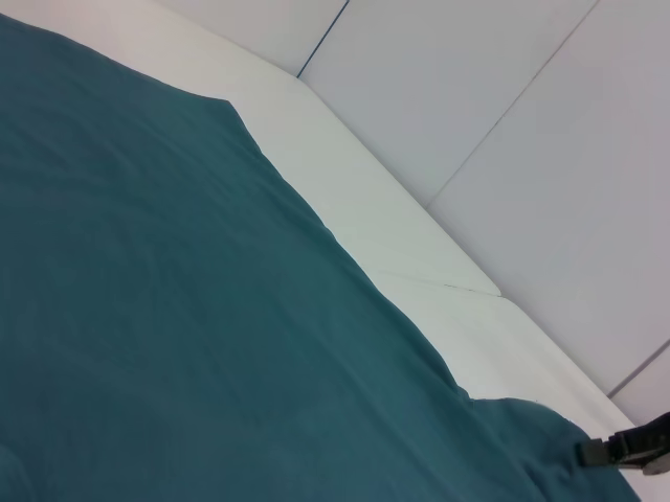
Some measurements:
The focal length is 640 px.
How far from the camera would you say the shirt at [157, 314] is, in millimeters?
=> About 356 millimeters.
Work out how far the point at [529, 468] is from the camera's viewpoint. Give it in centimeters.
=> About 47.3 centimeters.
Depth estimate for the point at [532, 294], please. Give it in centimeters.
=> About 90.4 centimeters.
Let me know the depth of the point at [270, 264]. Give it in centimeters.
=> About 49.5 centimeters.
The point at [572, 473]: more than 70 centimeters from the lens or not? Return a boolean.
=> False
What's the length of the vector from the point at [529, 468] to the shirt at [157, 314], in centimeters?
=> About 29.7 centimeters.
